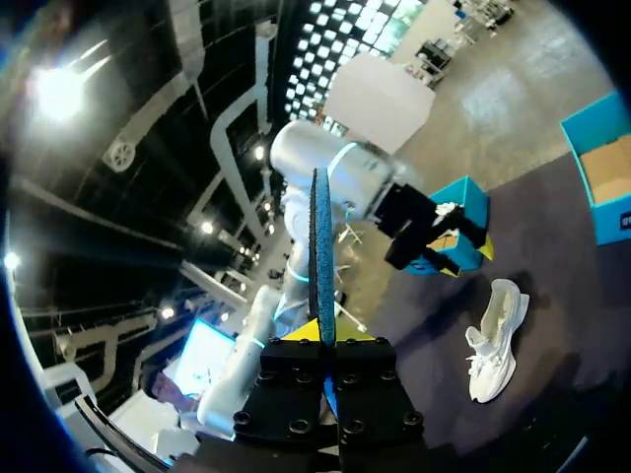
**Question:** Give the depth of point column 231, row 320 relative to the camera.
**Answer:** Estimated at 227.2 in.

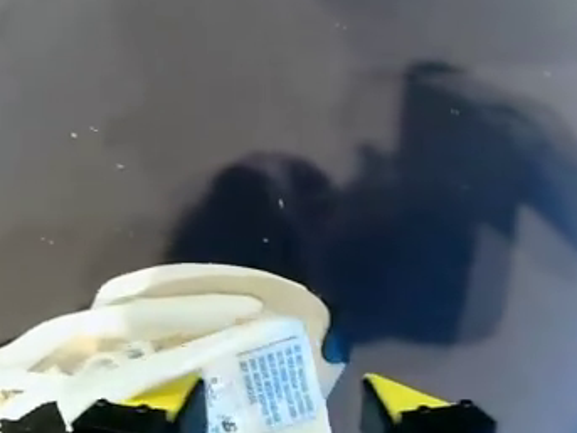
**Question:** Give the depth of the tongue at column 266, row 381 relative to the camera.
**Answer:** Estimated at 4.2 in.

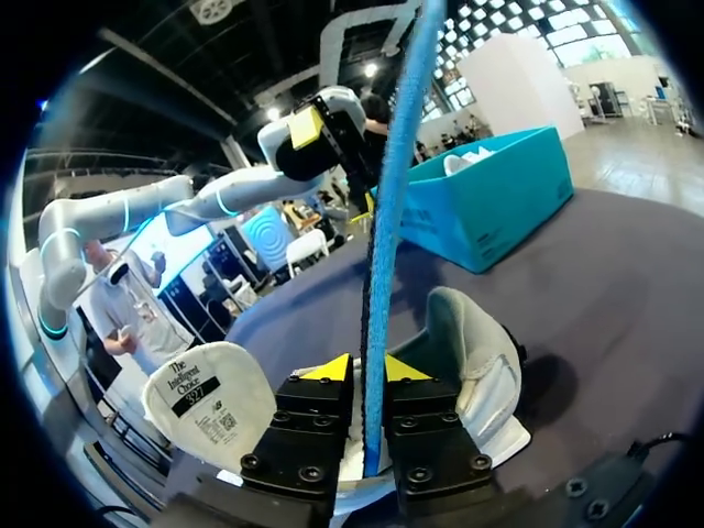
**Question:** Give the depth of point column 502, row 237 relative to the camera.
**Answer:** Estimated at 11.1 in.

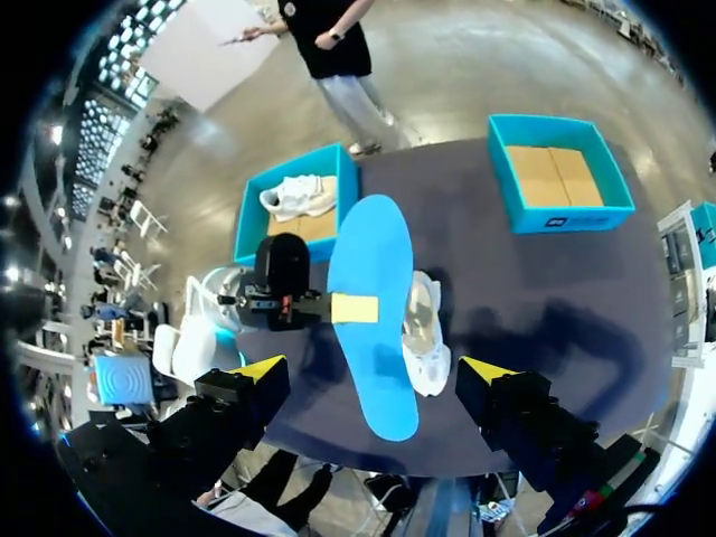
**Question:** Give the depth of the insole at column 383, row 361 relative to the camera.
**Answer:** Estimated at 8.2 in.

